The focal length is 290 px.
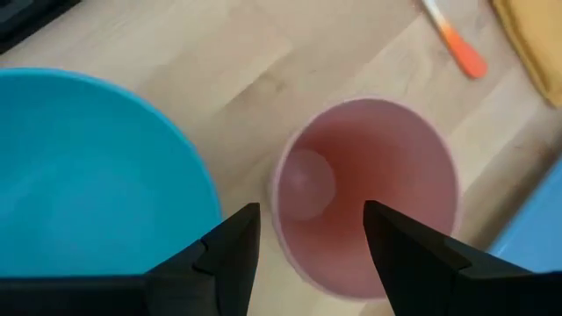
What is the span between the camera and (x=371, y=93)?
23.4cm

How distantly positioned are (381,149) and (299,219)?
0.088 metres

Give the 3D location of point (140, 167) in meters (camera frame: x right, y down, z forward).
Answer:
(-0.096, 0.004, 0.189)

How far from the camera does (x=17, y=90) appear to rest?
0.130 meters

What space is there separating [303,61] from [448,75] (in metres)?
0.132

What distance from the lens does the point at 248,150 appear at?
0.213 meters

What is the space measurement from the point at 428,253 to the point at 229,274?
4.7 centimetres

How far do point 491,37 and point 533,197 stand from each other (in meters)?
0.149

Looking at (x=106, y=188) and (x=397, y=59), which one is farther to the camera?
(x=397, y=59)

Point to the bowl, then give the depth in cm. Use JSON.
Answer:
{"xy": [88, 175], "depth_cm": 19.2}

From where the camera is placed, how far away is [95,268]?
0.191m

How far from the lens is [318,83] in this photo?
0.226 m

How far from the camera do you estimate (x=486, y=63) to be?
25.7cm

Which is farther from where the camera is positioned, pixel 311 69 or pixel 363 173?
pixel 311 69

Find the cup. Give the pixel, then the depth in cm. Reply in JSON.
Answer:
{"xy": [369, 190], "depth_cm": 17.7}

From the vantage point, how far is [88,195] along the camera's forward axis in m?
0.192

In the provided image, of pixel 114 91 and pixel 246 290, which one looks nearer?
pixel 246 290

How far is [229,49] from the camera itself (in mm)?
213

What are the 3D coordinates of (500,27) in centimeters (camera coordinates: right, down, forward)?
(20.2, -12.4, 26.1)
